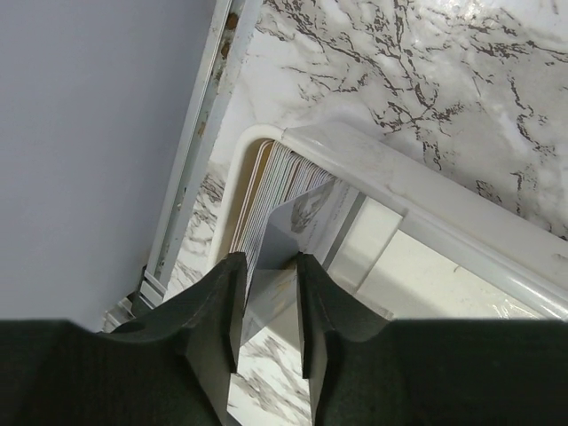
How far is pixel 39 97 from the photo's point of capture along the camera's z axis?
0.560ft

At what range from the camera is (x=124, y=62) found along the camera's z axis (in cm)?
19.4

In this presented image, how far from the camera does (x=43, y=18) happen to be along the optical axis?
0.492 feet

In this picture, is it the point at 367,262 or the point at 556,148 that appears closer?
the point at 556,148

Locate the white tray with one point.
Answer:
(399,190)

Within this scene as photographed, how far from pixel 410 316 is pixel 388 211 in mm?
61

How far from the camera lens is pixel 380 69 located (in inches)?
6.12

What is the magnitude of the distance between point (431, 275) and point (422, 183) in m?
0.070

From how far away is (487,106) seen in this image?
0.140 meters

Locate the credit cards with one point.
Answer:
(267, 190)

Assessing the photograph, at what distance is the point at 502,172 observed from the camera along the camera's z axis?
0.147m

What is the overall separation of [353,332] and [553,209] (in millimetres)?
125

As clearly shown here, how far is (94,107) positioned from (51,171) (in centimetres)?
4.7

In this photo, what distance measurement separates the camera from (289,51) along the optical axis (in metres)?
0.173

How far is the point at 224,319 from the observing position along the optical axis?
3.74 inches

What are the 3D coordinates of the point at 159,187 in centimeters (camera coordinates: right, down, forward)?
(-11.1, -2.6, 30.1)

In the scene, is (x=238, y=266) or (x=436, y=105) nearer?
(x=238, y=266)

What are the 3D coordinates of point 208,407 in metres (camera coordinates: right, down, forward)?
(-0.017, 0.042, 0.077)

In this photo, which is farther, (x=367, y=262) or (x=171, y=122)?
(x=171, y=122)
